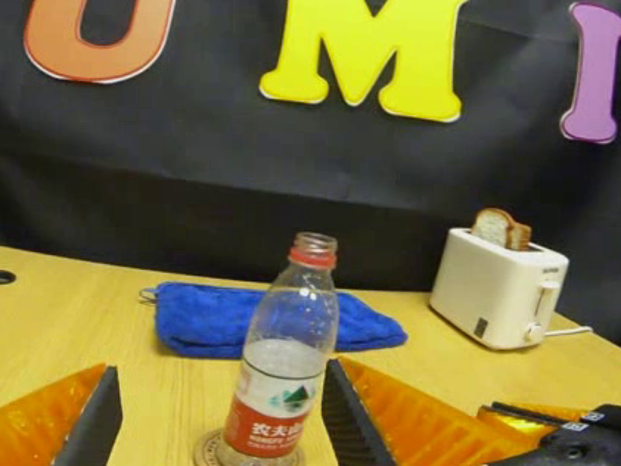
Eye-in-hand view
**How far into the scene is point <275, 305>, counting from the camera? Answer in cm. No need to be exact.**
28

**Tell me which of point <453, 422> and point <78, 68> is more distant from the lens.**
point <78, 68>

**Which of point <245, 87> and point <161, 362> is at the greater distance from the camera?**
point <245, 87>

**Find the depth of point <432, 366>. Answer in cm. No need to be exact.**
55

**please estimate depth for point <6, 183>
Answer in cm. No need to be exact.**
66

